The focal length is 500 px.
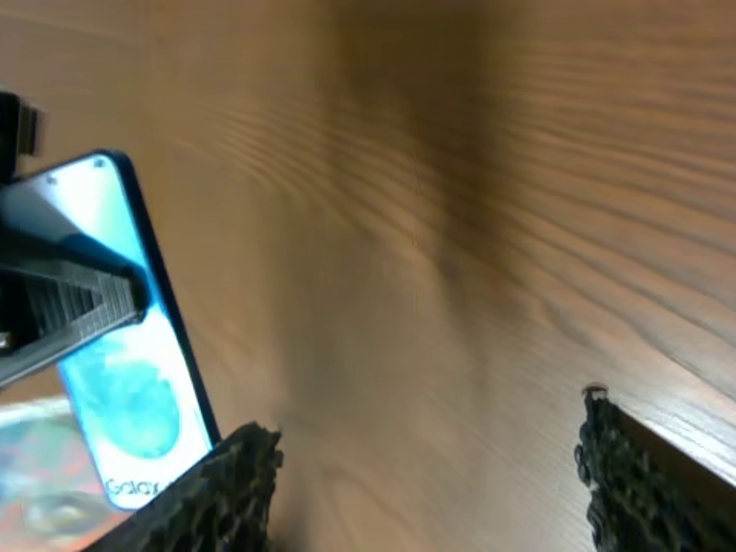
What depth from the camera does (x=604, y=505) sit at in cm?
7.9

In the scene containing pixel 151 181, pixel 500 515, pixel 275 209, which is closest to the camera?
pixel 500 515

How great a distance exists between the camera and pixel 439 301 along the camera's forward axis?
0.30 m

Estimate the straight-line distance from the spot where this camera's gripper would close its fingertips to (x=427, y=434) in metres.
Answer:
0.24

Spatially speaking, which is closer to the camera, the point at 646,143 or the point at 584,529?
the point at 646,143

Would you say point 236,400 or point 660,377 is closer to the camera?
point 660,377

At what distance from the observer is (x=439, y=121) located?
0.956ft

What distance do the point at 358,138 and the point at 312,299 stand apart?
0.14m

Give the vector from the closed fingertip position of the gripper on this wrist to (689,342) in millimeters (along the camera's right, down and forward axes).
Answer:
(118, -8, 90)

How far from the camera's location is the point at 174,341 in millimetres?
202

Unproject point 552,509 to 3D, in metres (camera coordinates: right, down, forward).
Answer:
(0.093, 0.117, 0.242)

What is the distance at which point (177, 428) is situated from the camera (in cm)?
21.2

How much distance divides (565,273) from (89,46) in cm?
78.0

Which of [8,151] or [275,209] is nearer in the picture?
[8,151]

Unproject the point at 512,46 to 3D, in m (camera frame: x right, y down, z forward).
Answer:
(0.073, -0.116, 0.244)

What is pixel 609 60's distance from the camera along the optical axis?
8.02 inches

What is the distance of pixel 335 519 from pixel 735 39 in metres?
0.42

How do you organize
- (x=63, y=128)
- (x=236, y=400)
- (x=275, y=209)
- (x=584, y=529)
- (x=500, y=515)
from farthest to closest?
(x=63, y=128) → (x=236, y=400) → (x=275, y=209) → (x=500, y=515) → (x=584, y=529)

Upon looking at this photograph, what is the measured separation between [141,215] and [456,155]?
167mm

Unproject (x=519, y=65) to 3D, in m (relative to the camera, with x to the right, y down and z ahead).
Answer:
(0.076, -0.105, 0.242)

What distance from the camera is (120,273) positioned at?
0.20 metres

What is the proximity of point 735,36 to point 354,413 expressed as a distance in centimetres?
32.5

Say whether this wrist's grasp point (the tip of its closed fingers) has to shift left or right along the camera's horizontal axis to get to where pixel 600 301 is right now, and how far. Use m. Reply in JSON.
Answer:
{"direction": "right", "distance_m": 0.096}

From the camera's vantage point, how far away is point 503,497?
26.8cm

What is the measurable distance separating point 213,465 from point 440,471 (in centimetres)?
26.2

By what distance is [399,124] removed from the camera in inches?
12.66

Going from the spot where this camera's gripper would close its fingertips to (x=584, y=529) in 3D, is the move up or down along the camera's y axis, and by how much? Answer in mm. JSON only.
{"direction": "down", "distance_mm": 86}
